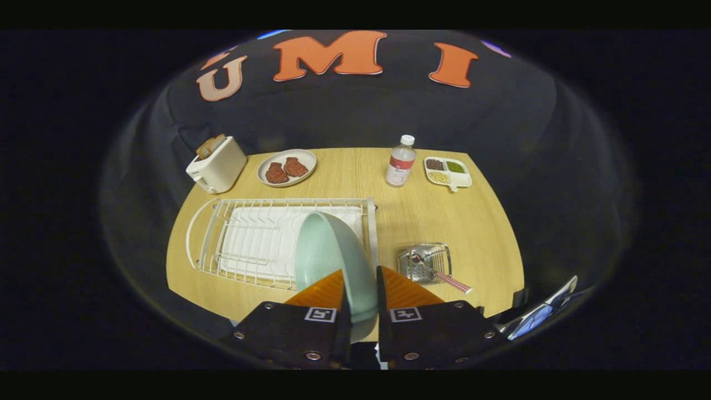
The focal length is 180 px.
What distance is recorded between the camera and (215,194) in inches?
19.39

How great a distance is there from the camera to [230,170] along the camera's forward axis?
1.585 feet

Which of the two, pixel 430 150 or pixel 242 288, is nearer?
pixel 242 288

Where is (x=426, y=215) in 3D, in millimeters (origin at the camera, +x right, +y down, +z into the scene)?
(175, 26, 458)

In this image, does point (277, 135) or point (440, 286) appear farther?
point (277, 135)

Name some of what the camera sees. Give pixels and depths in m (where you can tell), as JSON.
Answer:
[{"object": "dish", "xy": [286, 167], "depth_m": 0.530}, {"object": "table", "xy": [422, 216], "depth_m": 0.457}, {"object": "toaster", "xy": [216, 164], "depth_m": 0.406}, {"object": "small metal basket", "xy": [425, 261]}, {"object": "divided tray", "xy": [447, 172], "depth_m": 0.523}, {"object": "plate", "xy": [333, 261]}]

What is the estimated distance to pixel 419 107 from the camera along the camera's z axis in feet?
1.616

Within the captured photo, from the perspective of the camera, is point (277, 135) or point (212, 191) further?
point (277, 135)

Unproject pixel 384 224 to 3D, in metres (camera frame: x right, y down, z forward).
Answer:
(0.060, 0.049, 0.446)

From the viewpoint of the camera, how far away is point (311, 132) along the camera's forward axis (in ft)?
1.957

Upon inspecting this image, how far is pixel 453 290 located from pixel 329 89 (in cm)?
72.0

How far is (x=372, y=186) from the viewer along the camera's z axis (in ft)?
1.677

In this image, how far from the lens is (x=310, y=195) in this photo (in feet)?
1.604

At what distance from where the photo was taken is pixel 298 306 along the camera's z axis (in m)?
0.076

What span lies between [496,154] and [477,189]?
32.5cm

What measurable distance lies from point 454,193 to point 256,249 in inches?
22.69

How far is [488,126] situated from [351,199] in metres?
0.623

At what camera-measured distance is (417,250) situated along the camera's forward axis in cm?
35.1
